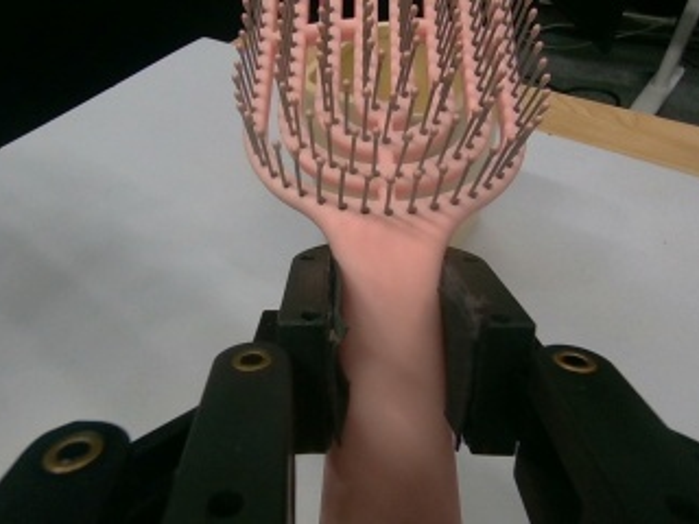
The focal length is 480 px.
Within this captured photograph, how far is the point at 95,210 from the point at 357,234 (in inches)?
12.83

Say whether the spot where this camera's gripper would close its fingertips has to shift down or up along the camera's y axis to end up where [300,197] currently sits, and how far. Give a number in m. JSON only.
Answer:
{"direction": "up", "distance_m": 0.018}

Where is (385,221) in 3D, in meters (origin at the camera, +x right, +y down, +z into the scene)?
(0.006, -0.007, 0.083)

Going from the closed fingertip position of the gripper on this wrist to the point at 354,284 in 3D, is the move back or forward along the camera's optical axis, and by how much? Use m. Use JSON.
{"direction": "back", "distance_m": 0.031}

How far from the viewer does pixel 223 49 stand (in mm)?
512

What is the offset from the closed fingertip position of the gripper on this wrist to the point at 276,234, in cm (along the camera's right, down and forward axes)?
(-5.5, -2.4, 20.1)

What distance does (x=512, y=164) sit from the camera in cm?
8.9

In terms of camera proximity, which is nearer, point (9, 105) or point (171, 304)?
point (171, 304)

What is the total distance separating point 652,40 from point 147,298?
6.576ft

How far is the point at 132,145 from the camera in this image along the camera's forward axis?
401mm

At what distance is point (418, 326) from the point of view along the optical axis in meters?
0.09

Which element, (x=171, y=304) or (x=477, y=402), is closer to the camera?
(x=477, y=402)

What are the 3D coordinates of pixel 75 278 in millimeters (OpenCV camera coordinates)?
(-177, 11, 301)

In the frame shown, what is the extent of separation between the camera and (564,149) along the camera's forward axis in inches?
13.72

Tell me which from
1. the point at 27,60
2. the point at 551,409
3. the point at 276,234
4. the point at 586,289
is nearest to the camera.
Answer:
the point at 551,409

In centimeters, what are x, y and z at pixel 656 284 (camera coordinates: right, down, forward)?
(16.8, 1.3, 26.3)

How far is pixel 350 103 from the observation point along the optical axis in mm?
91

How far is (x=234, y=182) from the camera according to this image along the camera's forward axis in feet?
1.16

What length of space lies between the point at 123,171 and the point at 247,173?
10.6 centimetres

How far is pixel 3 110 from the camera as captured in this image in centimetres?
55.5

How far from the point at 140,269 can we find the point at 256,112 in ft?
0.79

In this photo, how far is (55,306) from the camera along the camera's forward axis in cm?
28.7

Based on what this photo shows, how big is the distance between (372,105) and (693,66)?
1.95 m

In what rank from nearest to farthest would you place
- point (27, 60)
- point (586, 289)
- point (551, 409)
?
point (551, 409) < point (586, 289) < point (27, 60)

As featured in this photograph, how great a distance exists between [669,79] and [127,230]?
1.64 meters

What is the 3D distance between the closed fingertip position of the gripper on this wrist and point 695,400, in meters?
0.19

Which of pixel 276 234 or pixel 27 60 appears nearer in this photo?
pixel 276 234
